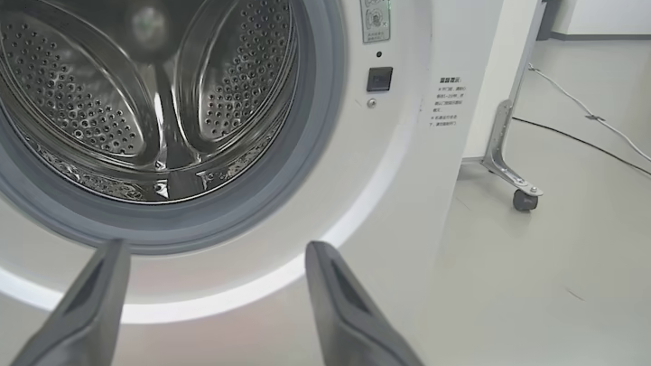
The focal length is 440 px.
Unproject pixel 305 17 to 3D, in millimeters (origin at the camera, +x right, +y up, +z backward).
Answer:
(-17, 135, -376)

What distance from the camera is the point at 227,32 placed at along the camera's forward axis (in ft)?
2.230

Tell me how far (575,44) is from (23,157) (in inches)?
145.72

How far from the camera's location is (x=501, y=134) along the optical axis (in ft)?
4.276

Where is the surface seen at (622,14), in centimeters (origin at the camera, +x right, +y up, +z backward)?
(185.2, 105.6, -324.9)

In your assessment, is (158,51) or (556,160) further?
(556,160)

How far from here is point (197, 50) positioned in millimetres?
685

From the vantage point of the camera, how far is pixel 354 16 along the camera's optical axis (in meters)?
0.389

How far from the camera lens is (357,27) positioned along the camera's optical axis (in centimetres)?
39.4

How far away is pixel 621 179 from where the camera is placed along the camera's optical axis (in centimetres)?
146.9

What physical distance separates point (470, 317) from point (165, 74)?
0.681 metres

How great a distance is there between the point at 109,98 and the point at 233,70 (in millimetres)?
215

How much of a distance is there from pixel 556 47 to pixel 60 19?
330.9 centimetres

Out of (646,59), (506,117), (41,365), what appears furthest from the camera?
(646,59)

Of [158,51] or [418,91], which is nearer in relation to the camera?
[418,91]

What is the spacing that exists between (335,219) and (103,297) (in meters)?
0.403

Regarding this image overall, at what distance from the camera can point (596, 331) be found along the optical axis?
0.858 m

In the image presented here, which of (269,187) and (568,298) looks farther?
(568,298)

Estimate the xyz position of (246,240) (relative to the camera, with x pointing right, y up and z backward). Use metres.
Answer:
(-0.080, -0.061, -0.452)

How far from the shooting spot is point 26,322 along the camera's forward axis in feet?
1.243

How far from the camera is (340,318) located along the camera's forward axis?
3.20 inches

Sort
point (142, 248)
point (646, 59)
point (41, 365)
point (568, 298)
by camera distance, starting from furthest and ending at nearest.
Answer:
point (646, 59) > point (568, 298) > point (142, 248) > point (41, 365)

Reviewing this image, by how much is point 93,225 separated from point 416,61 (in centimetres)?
33.1
